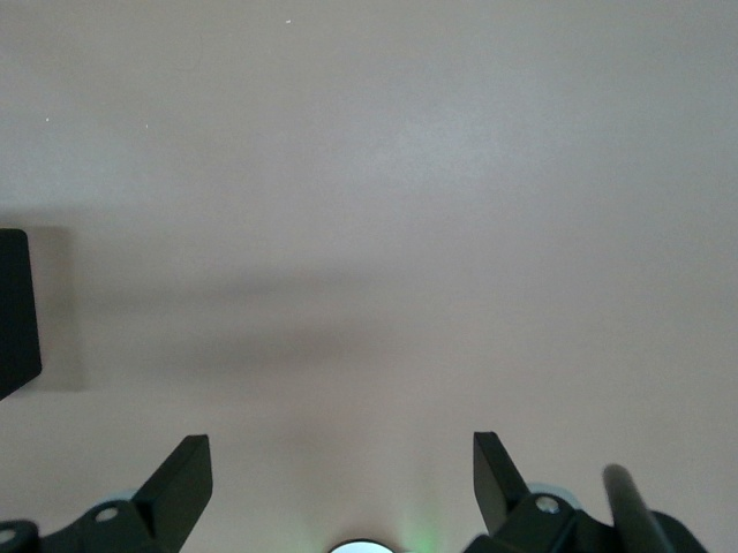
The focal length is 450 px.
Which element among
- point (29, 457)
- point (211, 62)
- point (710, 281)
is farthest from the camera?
point (29, 457)

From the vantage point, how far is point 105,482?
70.3 cm

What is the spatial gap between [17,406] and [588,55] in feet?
3.202

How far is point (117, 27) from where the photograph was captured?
1.939 ft

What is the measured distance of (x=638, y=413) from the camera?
67.5 centimetres

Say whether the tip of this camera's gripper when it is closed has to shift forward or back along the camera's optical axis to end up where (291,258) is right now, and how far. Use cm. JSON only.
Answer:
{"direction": "forward", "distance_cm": 47.8}

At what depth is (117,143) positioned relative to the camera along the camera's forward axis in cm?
61.6

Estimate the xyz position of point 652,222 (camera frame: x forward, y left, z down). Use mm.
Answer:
(627, -397, -79)

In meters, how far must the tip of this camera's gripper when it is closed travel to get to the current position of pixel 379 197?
0.494

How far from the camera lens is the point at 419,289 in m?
0.647

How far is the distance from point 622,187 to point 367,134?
0.363 meters

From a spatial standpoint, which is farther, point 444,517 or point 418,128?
point 444,517

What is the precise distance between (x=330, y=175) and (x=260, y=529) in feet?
1.873

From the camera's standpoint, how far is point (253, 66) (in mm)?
598

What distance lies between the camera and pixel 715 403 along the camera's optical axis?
671mm

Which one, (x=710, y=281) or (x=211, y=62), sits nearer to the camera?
(x=211, y=62)

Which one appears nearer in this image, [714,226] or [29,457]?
[714,226]

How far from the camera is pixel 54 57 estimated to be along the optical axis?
598 mm

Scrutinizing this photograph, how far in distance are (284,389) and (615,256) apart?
52.3 centimetres

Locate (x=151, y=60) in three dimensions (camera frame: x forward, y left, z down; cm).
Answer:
(59.7, 29.8, -29.5)

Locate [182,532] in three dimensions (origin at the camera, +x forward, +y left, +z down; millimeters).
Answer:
(126, 54, 72)

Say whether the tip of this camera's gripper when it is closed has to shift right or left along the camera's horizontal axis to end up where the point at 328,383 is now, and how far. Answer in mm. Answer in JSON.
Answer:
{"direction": "left", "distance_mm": 55}

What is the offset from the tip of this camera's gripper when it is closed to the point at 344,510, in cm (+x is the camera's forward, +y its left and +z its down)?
(54.4, 3.3, 31.2)

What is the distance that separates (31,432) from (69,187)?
0.389 metres

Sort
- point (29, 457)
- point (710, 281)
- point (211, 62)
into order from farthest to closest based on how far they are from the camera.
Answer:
point (29, 457)
point (710, 281)
point (211, 62)

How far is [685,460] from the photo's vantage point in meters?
0.687

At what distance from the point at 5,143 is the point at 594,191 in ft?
2.709
